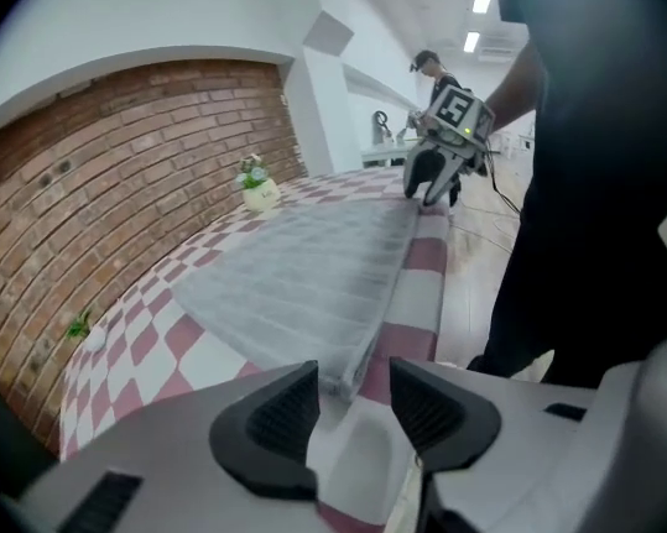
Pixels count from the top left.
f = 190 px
true distance the point at (348, 129) to the point at (397, 385): 141 cm
the point at (256, 298) camera distance: 23 cm
distant one of the point at (301, 204), the point at (185, 328): The point at (301, 204)
